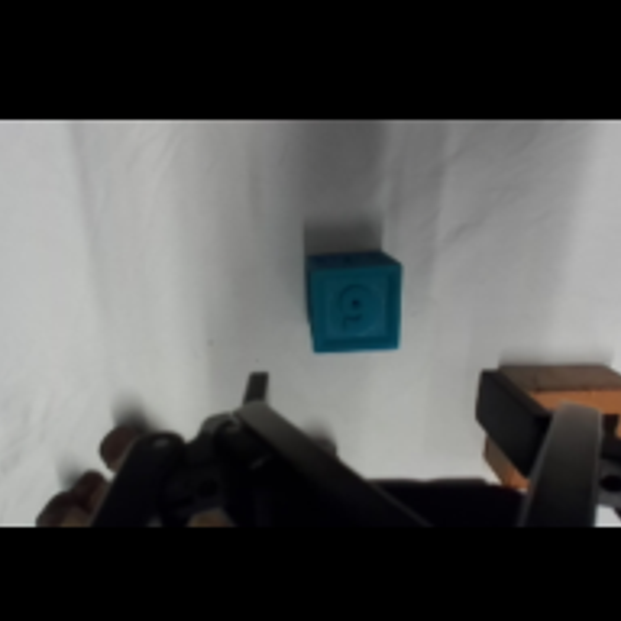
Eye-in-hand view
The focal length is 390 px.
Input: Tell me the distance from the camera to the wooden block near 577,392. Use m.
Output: about 0.281 meters
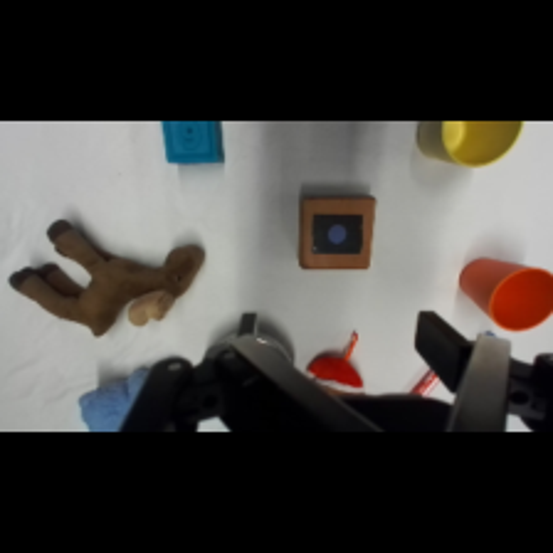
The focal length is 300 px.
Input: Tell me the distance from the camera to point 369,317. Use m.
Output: about 0.435 meters
